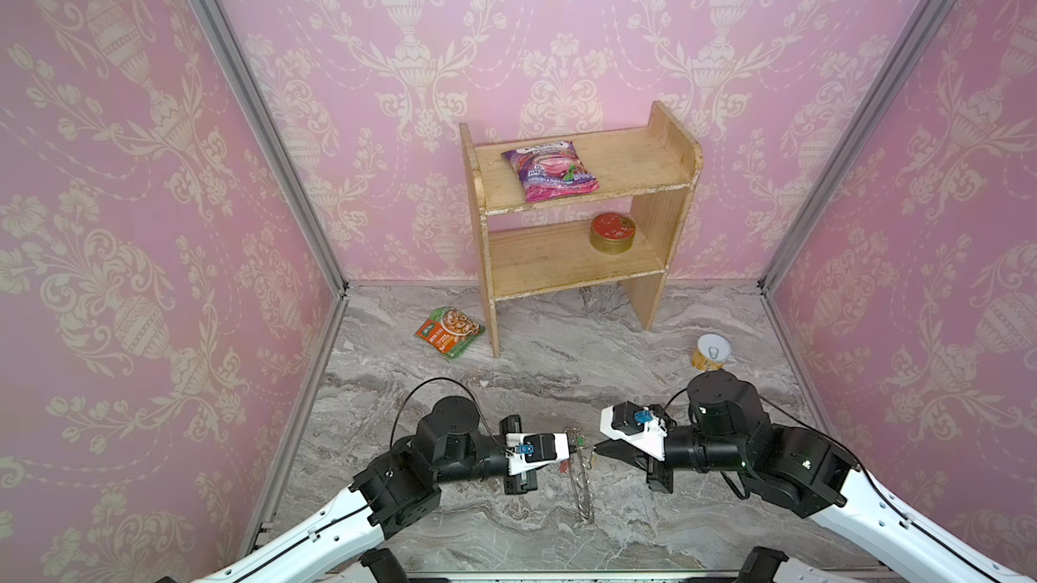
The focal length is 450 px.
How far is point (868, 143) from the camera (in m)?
0.922
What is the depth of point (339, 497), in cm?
50.0
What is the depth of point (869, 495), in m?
0.445
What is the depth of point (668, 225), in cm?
91.0
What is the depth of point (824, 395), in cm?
104.3
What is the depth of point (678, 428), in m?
0.569
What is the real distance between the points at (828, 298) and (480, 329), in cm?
82.2
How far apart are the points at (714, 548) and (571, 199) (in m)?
0.670
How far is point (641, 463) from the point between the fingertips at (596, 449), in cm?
7.3
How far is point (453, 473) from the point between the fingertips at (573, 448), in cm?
17.9
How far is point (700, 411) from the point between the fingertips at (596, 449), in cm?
18.6
